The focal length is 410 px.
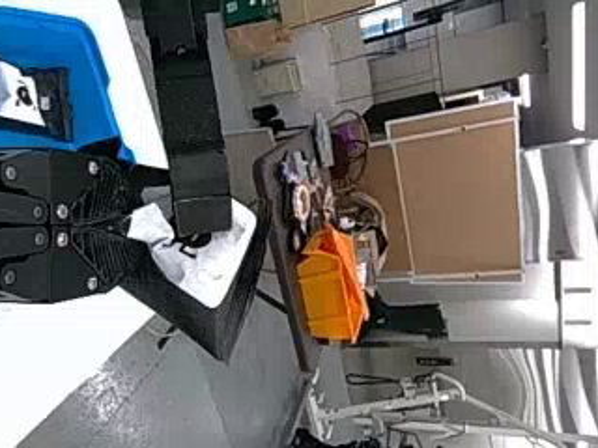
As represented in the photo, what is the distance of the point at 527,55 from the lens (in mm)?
5255

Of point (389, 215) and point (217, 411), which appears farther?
point (389, 215)

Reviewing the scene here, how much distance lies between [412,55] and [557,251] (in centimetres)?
304.1

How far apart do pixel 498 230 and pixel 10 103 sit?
3344 mm

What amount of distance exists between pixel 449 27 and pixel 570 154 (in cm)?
271.4

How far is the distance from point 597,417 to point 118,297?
5.595 meters

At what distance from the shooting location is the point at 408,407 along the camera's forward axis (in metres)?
3.597

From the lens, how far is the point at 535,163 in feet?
12.902

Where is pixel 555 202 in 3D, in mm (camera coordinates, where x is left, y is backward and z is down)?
(-2395, -3968, -203)

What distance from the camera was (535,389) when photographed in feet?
15.831

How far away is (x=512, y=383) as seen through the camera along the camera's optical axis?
485.7 cm

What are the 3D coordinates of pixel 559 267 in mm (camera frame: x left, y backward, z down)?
(-2314, -3782, 392)

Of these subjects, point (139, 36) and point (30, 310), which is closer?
point (30, 310)

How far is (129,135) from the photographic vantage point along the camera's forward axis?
629 mm

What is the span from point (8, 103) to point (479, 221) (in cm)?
328.4

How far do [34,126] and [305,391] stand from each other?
121.73 inches

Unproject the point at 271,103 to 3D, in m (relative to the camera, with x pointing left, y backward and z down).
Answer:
(0.227, -3.257, -0.973)

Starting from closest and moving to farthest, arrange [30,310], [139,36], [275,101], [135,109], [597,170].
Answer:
[30,310] < [135,109] < [139,36] < [275,101] < [597,170]

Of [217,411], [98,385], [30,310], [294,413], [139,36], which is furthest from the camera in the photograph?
[294,413]

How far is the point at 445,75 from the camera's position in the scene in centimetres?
548.0

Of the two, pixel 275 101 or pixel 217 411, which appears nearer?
pixel 217 411

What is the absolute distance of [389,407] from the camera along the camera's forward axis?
3273mm

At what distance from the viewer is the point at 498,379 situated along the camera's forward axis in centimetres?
487.4
